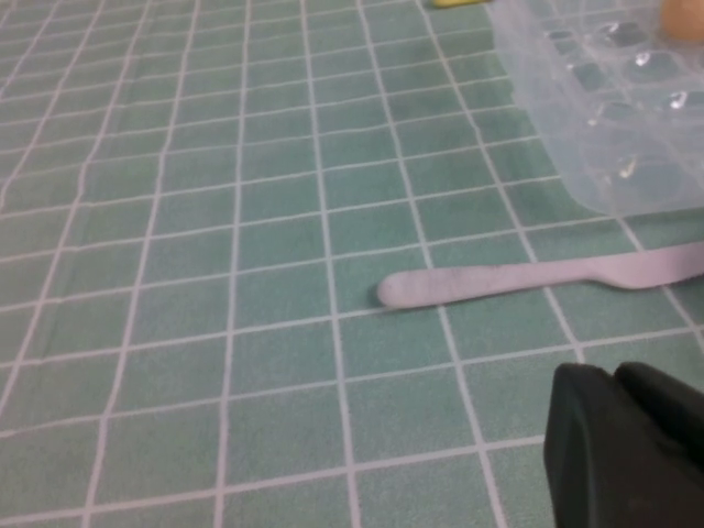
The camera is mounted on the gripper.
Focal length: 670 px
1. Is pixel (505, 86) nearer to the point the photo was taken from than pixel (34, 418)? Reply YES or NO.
NO
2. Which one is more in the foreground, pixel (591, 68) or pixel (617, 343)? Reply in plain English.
Of pixel (591, 68) and pixel (617, 343), the one in front from the camera's view is pixel (617, 343).
